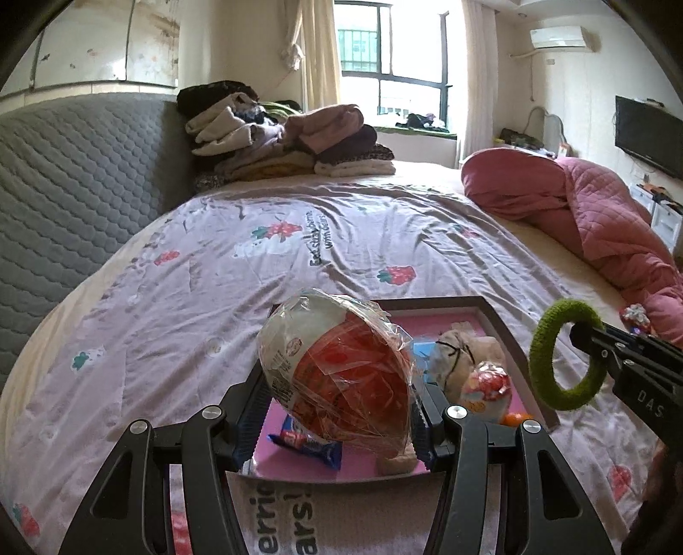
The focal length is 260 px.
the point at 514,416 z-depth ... 18 centimetres
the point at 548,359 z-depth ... 12 centimetres
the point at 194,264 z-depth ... 47 centimetres
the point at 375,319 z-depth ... 10 centimetres
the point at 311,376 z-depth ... 8 centimetres
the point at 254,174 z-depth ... 111 centimetres
